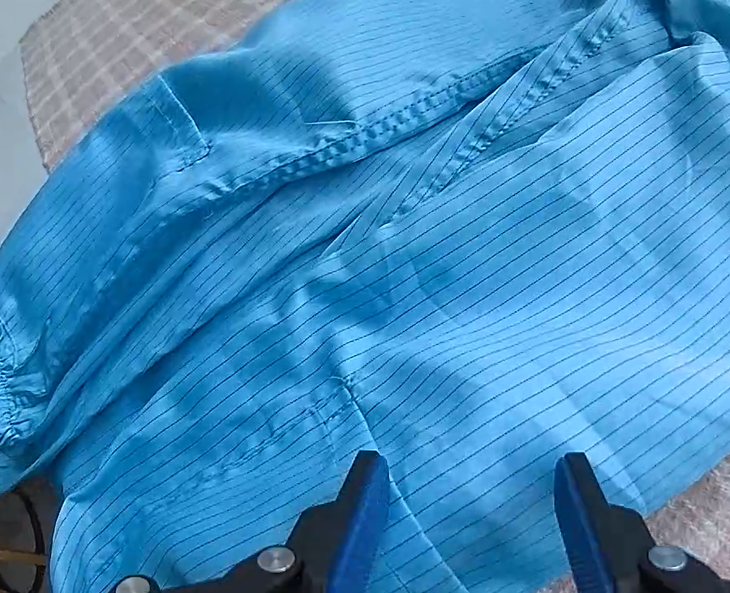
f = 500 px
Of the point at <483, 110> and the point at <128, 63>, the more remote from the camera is the point at <128, 63>.
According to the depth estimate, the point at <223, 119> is 7.3 in from the camera.
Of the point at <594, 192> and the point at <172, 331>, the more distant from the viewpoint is the point at <172, 331>.
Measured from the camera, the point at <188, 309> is 6.4 in away.
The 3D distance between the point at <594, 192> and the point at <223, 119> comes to 5.5 in.
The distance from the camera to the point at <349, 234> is 5.9 in.
